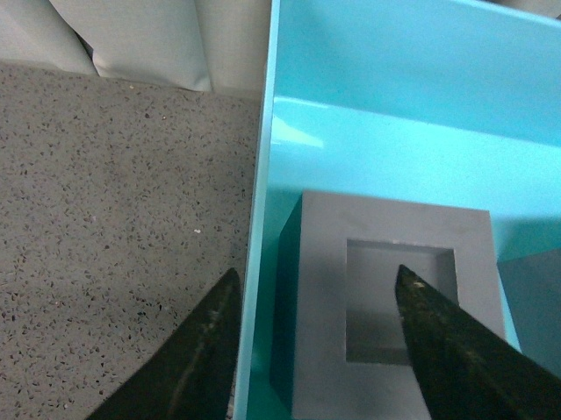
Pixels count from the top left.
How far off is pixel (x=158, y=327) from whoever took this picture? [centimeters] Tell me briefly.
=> Its depth is about 20.1 centimeters.
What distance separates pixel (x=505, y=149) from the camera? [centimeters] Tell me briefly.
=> About 30.1 centimeters from the camera.
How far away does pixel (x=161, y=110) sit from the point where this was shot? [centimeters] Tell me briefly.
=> About 25.3 centimeters.
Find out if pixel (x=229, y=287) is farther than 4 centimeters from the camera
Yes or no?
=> yes
